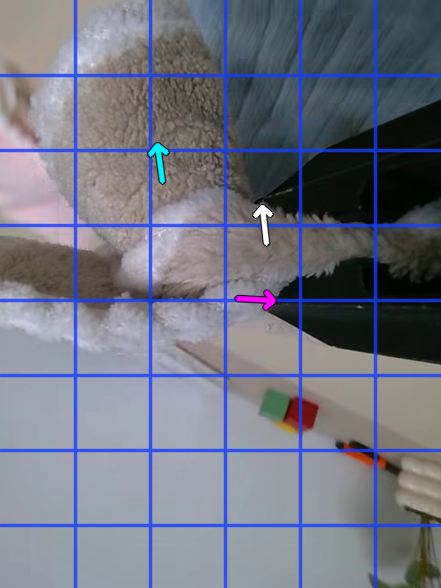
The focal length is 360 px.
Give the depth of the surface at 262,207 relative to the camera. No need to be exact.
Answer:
6 centimetres
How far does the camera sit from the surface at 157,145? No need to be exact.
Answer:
7 centimetres
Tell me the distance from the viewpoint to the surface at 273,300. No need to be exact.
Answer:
6 centimetres
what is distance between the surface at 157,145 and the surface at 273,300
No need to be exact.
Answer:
4 centimetres
